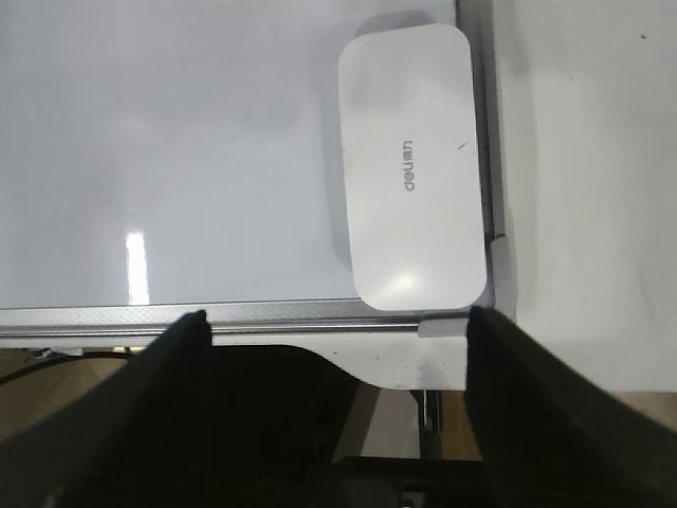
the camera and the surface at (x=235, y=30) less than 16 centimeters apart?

No

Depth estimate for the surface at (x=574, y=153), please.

26.2 centimeters

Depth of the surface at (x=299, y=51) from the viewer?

27.8 centimeters

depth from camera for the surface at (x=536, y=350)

9.6 centimeters

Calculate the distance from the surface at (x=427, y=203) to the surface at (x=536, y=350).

14.3 centimeters

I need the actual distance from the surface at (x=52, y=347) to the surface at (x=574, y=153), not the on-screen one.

31.0 centimeters

